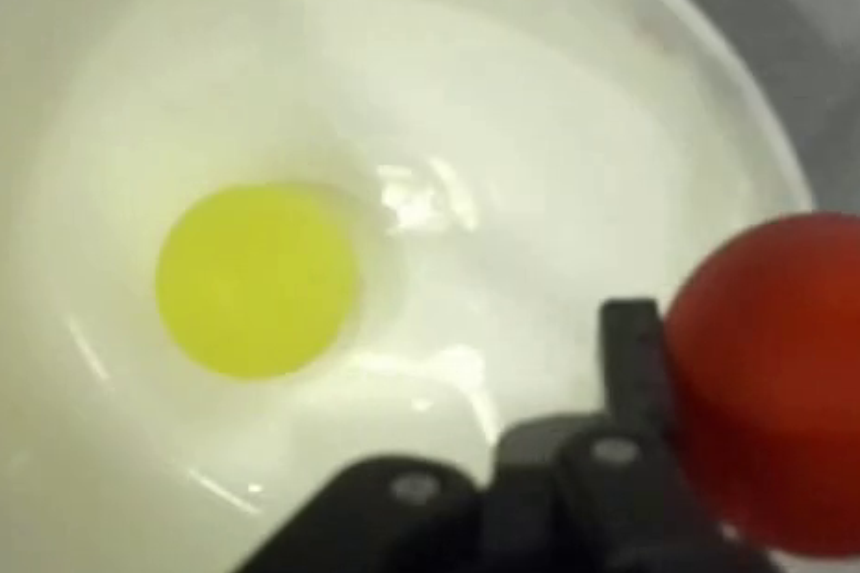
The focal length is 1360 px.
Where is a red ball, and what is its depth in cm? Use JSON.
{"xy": [836, 369], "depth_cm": 13.7}
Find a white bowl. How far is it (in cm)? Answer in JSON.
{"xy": [260, 2], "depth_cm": 26.7}
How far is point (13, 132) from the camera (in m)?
0.261
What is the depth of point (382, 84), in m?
0.278
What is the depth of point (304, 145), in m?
0.284
